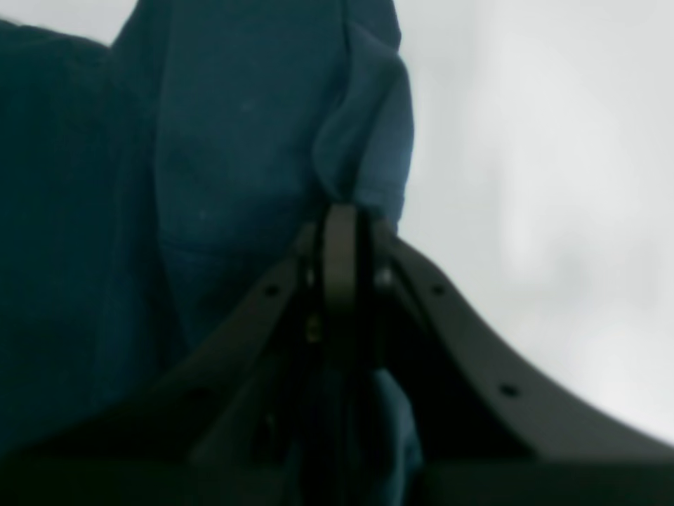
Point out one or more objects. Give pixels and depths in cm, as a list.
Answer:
- T-shirt (222, 106): 13.9 cm

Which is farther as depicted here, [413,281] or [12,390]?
[12,390]

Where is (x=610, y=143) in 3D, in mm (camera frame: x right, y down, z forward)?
(140, -56, 189)

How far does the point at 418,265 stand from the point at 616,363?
0.151 metres

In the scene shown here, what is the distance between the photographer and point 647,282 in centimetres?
17.9

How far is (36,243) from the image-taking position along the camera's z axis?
17.2cm

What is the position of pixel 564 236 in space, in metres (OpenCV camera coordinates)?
(0.114, -0.008, 0.187)

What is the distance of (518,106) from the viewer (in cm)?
19.8

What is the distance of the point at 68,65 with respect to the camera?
17.3 cm

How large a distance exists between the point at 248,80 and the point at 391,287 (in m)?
0.097

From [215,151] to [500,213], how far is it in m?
0.139

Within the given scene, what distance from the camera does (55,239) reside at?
0.560 ft

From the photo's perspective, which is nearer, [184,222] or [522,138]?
[184,222]

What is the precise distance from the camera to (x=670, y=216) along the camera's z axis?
18.1 centimetres

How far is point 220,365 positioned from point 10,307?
0.526ft

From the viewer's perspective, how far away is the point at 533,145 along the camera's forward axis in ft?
0.636

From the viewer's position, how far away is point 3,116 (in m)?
0.175

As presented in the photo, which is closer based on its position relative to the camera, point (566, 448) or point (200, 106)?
point (566, 448)
